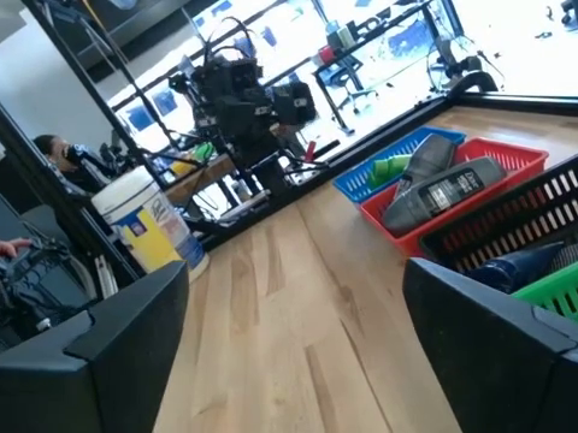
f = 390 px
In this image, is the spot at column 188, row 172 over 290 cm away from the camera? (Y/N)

N

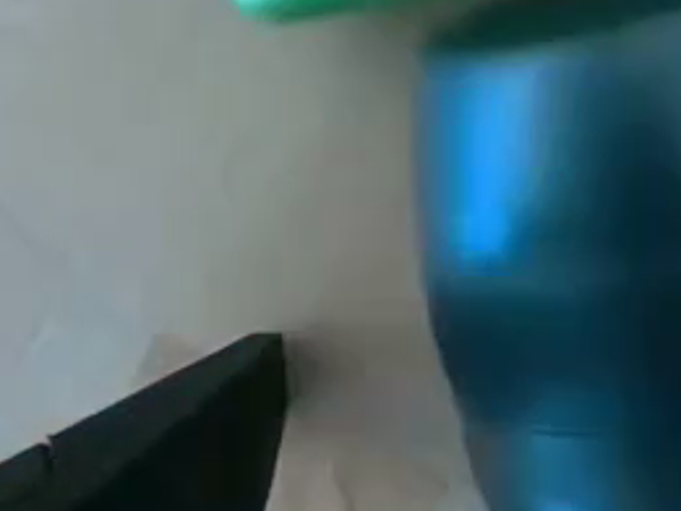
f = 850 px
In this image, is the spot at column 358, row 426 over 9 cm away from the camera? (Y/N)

Y

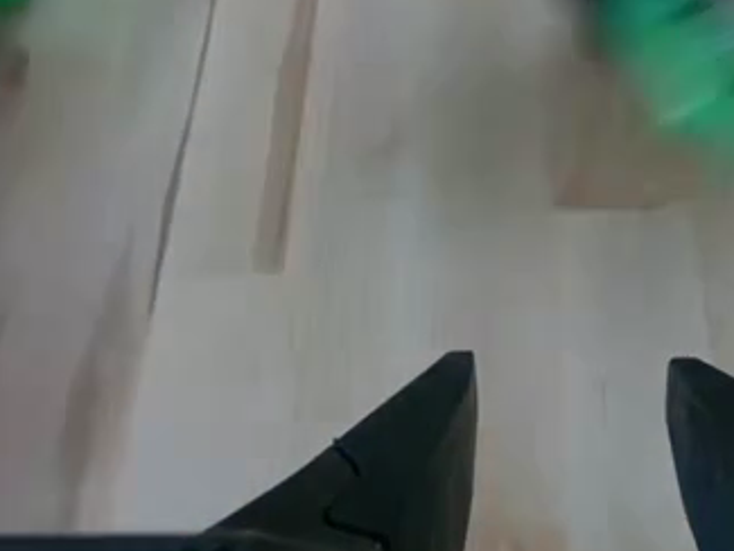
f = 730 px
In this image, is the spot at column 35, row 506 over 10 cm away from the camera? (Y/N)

Y

